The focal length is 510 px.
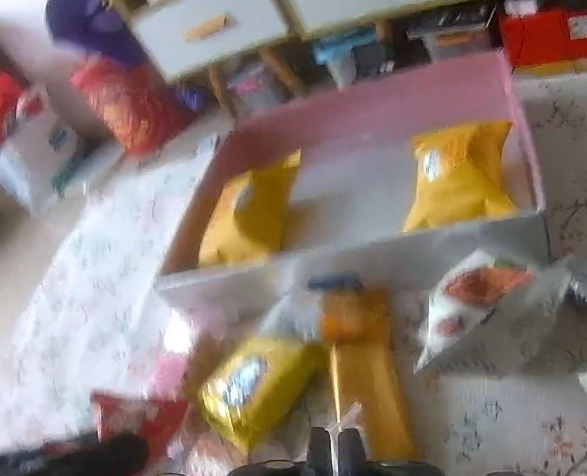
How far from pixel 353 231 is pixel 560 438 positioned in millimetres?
202

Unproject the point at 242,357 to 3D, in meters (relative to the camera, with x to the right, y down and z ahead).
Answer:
(-0.031, 0.070, 0.296)

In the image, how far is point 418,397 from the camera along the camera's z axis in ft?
0.80

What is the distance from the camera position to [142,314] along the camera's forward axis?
412 mm

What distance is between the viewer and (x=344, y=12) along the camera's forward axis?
3.442 feet

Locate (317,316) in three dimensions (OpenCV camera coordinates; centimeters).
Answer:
(1.3, 4.2, 27.1)

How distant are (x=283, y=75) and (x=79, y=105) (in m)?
0.89

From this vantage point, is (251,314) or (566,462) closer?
(566,462)

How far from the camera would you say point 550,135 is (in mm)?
344

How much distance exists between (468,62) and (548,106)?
0.241 feet

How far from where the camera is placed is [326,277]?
0.978ft

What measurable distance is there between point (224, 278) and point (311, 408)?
0.10 meters

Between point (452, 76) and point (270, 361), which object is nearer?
point (270, 361)

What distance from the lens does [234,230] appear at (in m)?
0.34

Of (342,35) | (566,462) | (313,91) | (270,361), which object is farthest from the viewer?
(313,91)

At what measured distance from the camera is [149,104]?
145.2 centimetres

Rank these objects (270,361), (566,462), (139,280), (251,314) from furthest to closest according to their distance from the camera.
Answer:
1. (139,280)
2. (251,314)
3. (270,361)
4. (566,462)

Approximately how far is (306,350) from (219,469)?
0.262ft

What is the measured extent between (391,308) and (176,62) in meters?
1.12

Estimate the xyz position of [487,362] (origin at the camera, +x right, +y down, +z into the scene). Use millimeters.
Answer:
(86, 54, 210)

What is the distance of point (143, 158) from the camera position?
5.037 feet

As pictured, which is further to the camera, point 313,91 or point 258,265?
point 313,91

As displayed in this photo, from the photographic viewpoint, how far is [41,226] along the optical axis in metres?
1.64
